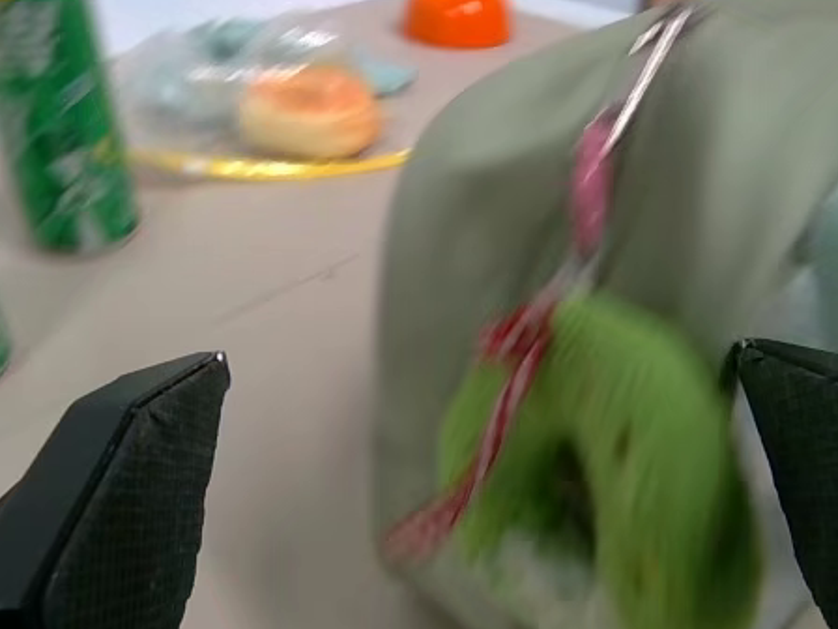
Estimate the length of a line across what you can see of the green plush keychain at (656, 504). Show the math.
True span: about 3.7 cm
Edge pixels: (505, 436), (761, 551)
Apparent span = sqrt((761 - 505)^2 + (551 - 436)^2) = 281 px
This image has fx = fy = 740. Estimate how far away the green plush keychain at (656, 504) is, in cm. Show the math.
Depth = focal length * true span / apparent span = 740 * 3.7 / 281 = 9.7 cm
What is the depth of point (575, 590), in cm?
11.1
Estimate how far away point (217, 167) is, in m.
0.431
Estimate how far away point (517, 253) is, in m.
0.126
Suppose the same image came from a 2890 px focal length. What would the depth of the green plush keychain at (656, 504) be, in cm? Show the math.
Depth = focal length * true span / apparent span = 2890 * 3.7 / 281 = 38.1 cm
